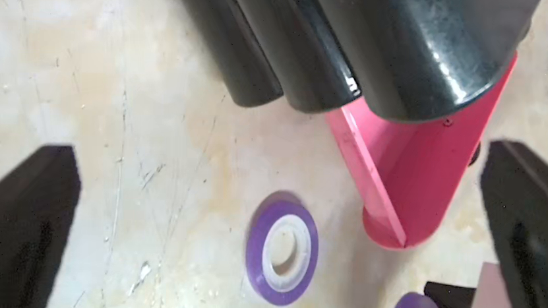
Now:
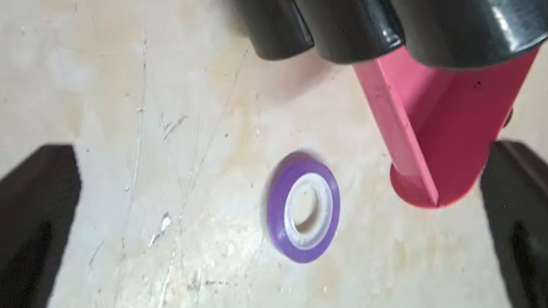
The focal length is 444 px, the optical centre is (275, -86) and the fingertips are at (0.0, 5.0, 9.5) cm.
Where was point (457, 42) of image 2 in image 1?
[407, 98]
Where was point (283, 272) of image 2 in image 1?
out of view
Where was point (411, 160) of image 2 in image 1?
[379, 203]
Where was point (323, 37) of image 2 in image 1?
[291, 87]
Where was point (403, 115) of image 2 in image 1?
[369, 160]
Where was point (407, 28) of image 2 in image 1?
[363, 83]
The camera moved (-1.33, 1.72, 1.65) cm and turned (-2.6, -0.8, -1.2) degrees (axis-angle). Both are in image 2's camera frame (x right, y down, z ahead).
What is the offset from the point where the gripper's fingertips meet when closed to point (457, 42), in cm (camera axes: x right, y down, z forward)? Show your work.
In image 1: (407, 98)
Lens distortion: small
Corrected for the turn = (407, 98) rotated by (2.6, 0.8, 1.2) degrees = (408, 78)
Disparity in x = 408 - 457 = -49 px
Pixels from centre = 408 - 275 = 133 px
Depth = (focal length * move right - pixels from centre * move ahead) / disparity = (444 * (-1.33) - 133 * 1.65) / (-49) = (-590.52 - 219.45) / (-49) = -809.97 / (-49) = 16.5 cm
Right of the camera ~ 6.7 cm
Down from the camera ~ 4.4 cm
Offset = (right, down, depth) - fingertips = (6.7, 4.4, 16.5) - (0.0, 5.0, 9.5) = (6.7, -0.6, 7.0) cm
Would closing now pinch that exact spot? no
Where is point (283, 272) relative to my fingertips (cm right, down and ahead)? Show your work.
In image 1: out of view, so can't triangulate
Estimated depth ~ 27.0 cm
Right of the camera ~ 0.4 cm
Down from the camera ~ 20.4 cm
Offset = (right, down, depth) - fingertips = (0.4, 20.4, 27.0) - (0.0, 5.0, 9.5) = (0.4, 15.4, 17.5) cm
Would closing now pinch that exact spot? no
